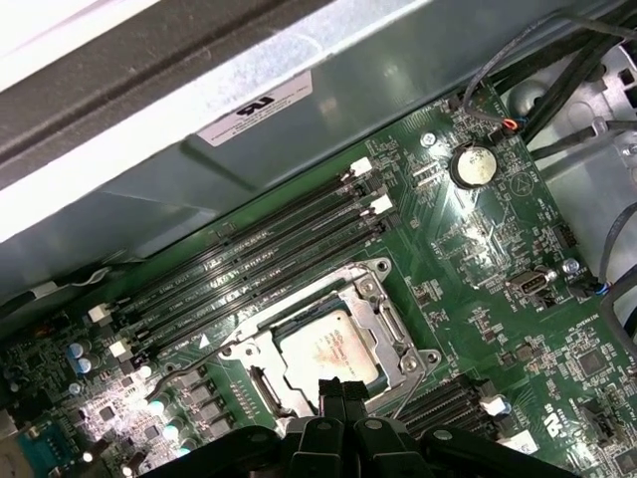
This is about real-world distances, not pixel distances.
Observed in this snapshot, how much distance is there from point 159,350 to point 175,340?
10 mm

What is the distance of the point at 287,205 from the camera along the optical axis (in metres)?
0.204

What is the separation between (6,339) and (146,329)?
80mm

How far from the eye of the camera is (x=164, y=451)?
213 millimetres

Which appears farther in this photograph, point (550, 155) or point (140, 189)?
point (550, 155)

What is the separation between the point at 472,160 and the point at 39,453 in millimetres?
271

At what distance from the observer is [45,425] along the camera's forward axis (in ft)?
0.687

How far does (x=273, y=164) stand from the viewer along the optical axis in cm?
16.4

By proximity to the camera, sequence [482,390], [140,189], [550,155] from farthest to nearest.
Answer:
[550,155] → [482,390] → [140,189]

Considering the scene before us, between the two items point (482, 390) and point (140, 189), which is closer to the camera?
point (140, 189)

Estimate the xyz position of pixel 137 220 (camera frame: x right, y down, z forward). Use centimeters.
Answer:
(-6.9, -0.9, 15.0)

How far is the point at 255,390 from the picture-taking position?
21.1 centimetres

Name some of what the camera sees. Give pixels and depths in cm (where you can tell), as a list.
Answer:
- thin wire lever (409, 396)
- green motherboard (478, 228): 20.7 cm
- cpu (324, 348): 20.2 cm

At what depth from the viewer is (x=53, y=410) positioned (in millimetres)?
212

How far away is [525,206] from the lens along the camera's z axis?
0.206 meters

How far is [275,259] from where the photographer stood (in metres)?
0.206

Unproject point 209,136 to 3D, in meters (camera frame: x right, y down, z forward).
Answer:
(-0.027, -0.026, 0.097)

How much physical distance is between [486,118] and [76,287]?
21.8 cm
